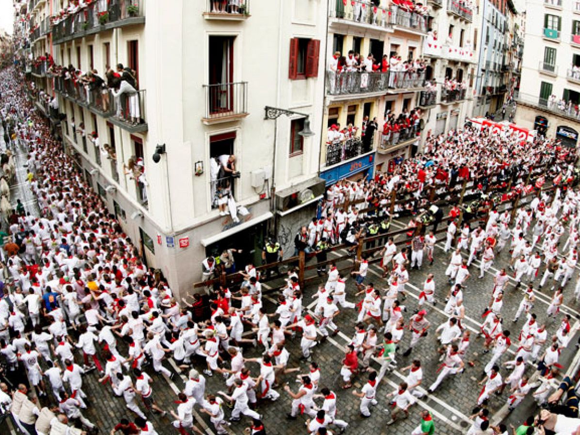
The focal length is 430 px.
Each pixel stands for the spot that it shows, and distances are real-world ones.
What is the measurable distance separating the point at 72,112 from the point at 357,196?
16235 mm

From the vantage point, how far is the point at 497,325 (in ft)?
39.2

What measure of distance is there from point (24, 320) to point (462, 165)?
22.5 m

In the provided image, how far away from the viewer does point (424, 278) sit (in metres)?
16.2

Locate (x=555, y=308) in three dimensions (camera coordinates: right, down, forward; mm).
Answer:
(8309, 2855, 13877)

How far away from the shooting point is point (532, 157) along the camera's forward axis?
28.5 meters

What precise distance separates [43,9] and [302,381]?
104 feet

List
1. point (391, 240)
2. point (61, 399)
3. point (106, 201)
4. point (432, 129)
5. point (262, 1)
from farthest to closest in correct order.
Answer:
1. point (432, 129)
2. point (106, 201)
3. point (391, 240)
4. point (262, 1)
5. point (61, 399)

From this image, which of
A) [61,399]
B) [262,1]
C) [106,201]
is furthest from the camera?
[106,201]

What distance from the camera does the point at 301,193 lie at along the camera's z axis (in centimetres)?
1700

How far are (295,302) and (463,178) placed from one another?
14.9m

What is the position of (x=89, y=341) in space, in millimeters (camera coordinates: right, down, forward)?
(-4984, 3067, 10334)

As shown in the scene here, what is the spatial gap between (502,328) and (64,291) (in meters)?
13.0

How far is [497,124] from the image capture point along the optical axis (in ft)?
106

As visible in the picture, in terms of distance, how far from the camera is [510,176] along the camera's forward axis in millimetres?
25273

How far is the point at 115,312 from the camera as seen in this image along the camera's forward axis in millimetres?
11847

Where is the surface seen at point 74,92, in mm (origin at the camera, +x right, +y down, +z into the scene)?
(-9471, -5476, 18287)

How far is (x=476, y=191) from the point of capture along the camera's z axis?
73.2ft

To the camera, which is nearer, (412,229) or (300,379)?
(300,379)

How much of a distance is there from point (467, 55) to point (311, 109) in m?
19.8

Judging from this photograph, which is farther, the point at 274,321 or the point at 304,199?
the point at 304,199

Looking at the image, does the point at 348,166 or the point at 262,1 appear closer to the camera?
the point at 262,1

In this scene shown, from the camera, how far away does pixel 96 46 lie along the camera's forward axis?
16430mm
